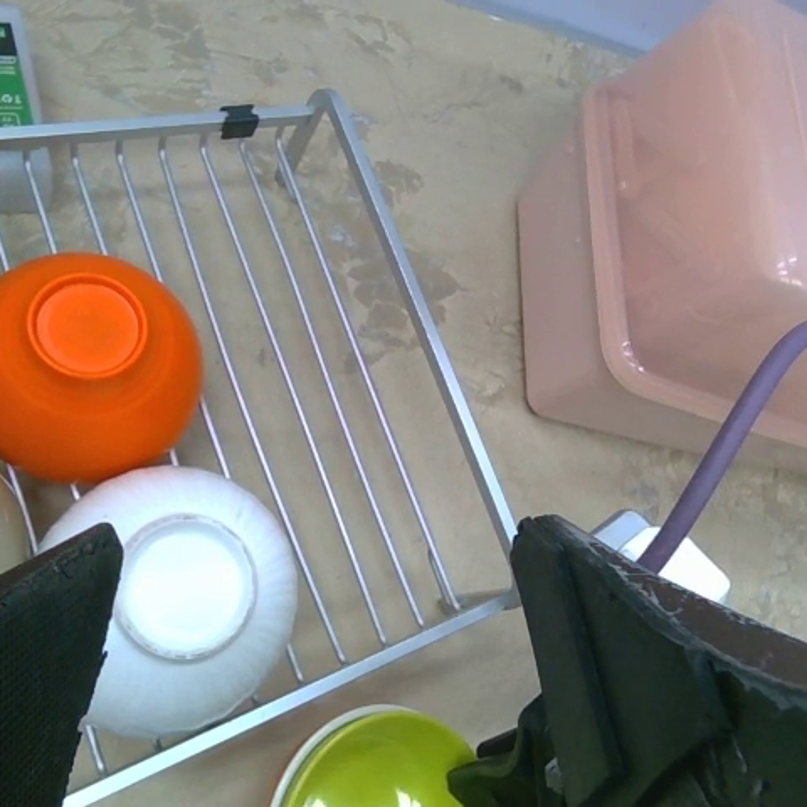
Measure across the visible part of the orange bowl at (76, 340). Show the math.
True span ~ 9.8 cm
Edge pixels: (77, 254), (77, 479)
Apparent span = 479 - 254 = 225 px
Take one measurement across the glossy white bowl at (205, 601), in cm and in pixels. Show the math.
True span ~ 10.4 cm
Edge pixels: (144, 470), (213, 719)
Apparent span = sqrt((213 - 144)**2 + (719 - 470)**2) = 258 px
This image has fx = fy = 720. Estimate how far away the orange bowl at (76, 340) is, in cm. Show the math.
Distance = focal length * true span / apparent span = 720 * 9.8 / 225 = 31.4 cm
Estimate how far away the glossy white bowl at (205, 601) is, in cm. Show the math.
Distance = focal length * true span / apparent span = 720 * 10.4 / 258 = 29.0 cm
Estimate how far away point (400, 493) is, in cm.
44.4
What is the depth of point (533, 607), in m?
0.136
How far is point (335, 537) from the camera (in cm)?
41.8
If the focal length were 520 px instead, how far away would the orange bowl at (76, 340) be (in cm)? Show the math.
Distance = focal length * true span / apparent span = 520 * 9.8 / 225 = 22.6 cm
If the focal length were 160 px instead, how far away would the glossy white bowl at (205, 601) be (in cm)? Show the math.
Distance = focal length * true span / apparent span = 160 * 10.4 / 258 = 6.4 cm
